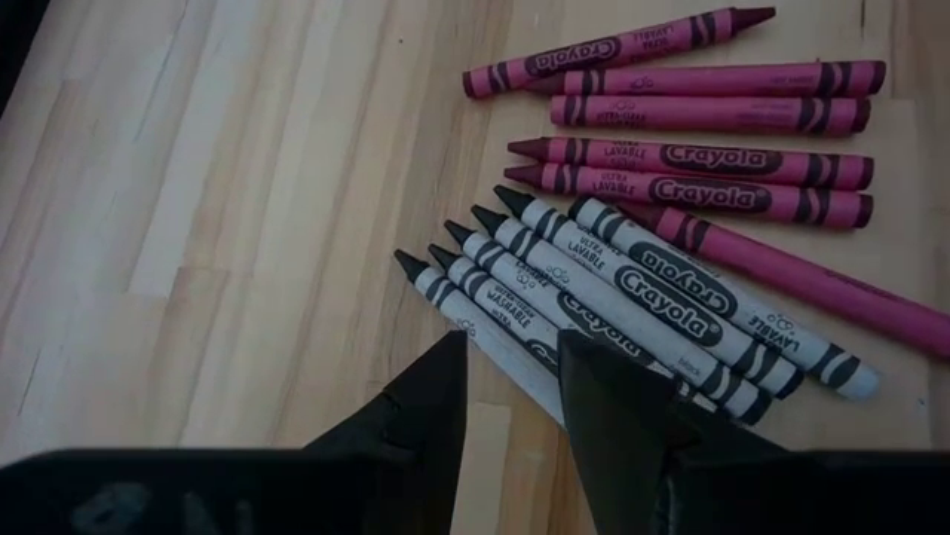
the grey crayon at 817,355 left/right of gripper:
Right
pre-approach fingertip alignment for the grey-white paper-wrapped crayon at 731,391:
Right by 2 inches, down by 0 inches
